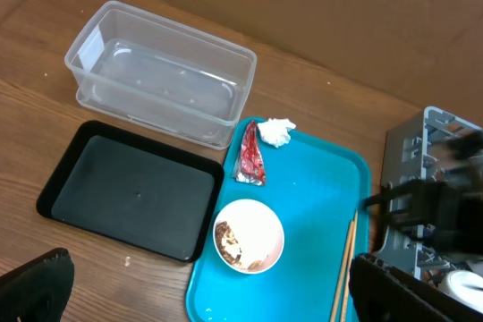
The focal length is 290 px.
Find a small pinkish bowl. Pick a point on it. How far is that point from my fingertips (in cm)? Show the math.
Where the fingertips would meet: pixel (209, 264), depth ~ 9.5 cm
Small pinkish bowl: pixel (249, 211), depth ~ 51.1 cm
Ahead = object depth - fingertip depth = 51.1 - 9.5 = 41.6 cm
Right of the fingertips ~ 6.4 cm
Down from the fingertips ~ 5.3 cm
Total distance = sqrt(ahead**2 + right**2 + down**2) = sqrt(41.6**2 + 6.4**2 + 5.3**2) = 42.4 cm
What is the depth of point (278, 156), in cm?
60.2
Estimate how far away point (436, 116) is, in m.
0.607
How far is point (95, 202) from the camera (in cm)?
49.7
